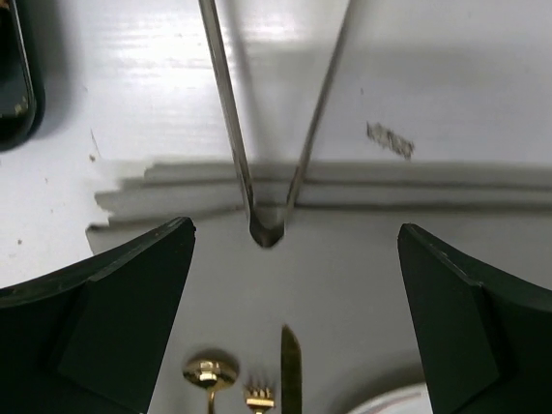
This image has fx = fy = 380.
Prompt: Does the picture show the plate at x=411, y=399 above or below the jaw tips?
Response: below

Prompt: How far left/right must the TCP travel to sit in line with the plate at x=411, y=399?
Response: right 8.1 centimeters

